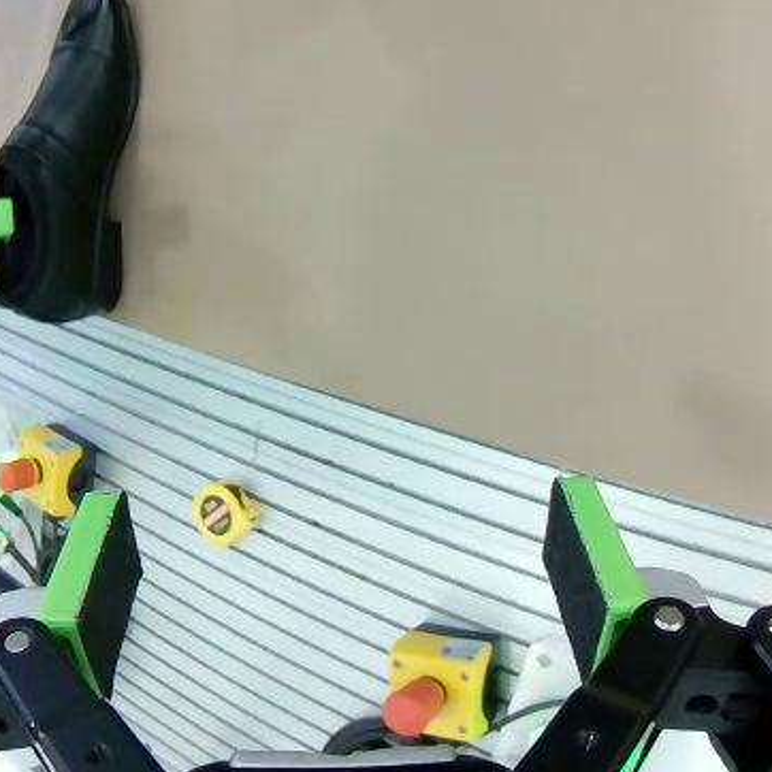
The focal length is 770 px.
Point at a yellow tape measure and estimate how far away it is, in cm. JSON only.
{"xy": [218, 508], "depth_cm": 70.1}
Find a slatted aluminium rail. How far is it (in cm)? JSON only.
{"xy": [350, 478], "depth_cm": 64.3}
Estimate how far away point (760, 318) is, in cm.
34.7
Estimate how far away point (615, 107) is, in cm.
38.5
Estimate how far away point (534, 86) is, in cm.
40.9
